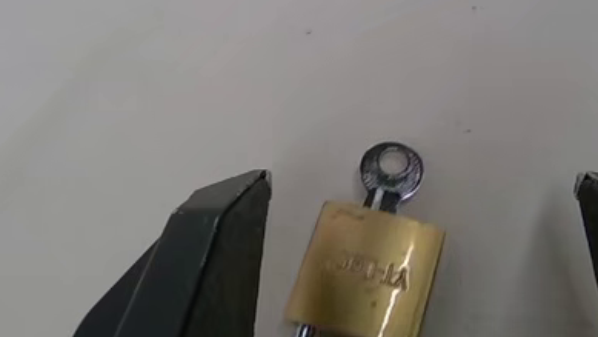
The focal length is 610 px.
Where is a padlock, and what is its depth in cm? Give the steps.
Location: (362, 290)
Endpoints: (299, 276), (422, 319)
Apparent size = sqrt((422 - 299)**2 + (319 - 276)**2) = 130 px
Actual size ~ 2.2 cm
Depth = focal length * actual size / apparent size = 610 * 2.2 / 130 = 10.3 cm
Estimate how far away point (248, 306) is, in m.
0.095
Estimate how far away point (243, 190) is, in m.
0.098
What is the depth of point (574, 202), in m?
0.110
